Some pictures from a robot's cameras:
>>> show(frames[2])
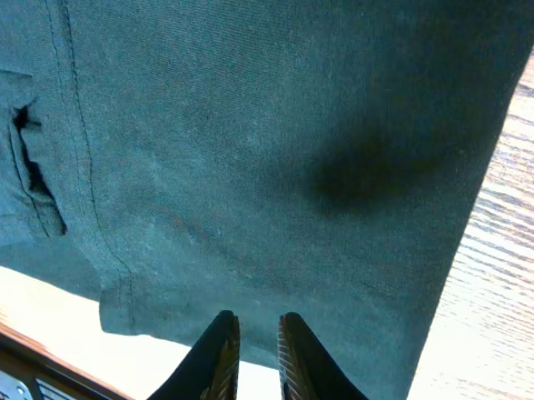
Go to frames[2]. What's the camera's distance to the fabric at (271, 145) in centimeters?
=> In camera coordinates, the fabric at (271, 145) has a depth of 13.6cm.
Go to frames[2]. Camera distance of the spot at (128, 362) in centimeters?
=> Relative to the camera, the spot at (128, 362) sits at a depth of 28.7cm.
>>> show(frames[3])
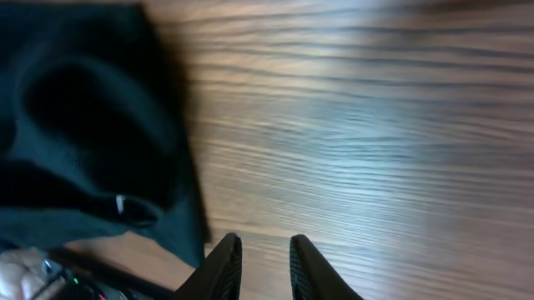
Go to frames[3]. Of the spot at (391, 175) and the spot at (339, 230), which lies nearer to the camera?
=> Comparing the spot at (391, 175) and the spot at (339, 230), the smaller distance from the camera belongs to the spot at (391, 175).
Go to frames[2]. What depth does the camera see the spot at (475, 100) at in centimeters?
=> The depth of the spot at (475, 100) is 11.1cm.
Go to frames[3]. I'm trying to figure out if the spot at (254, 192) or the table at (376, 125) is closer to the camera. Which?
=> Comparing the spot at (254, 192) and the table at (376, 125), the smaller distance from the camera belongs to the table at (376, 125).
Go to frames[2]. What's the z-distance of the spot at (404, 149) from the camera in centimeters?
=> The camera is separated from the spot at (404, 149) by 12.3cm.
